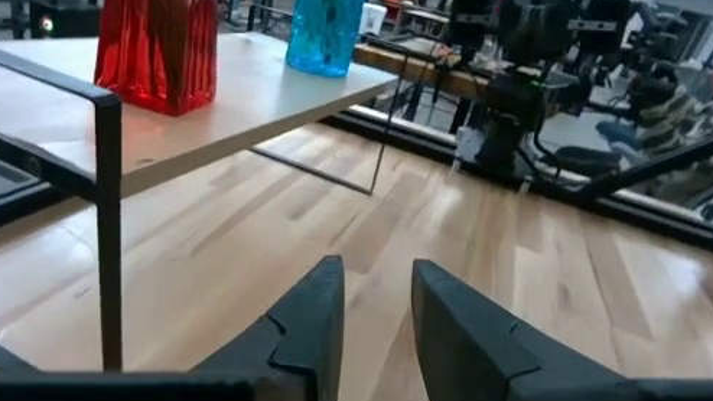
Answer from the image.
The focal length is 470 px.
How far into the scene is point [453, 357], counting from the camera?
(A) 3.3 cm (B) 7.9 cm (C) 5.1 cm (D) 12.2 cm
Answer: B
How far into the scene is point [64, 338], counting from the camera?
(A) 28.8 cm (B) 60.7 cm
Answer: A
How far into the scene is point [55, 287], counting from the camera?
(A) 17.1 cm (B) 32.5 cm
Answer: B
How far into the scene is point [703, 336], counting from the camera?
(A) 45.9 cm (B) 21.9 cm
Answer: A
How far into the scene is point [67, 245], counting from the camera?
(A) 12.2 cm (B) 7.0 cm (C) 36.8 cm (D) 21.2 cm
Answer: C
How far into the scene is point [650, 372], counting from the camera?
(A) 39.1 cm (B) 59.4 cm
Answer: A
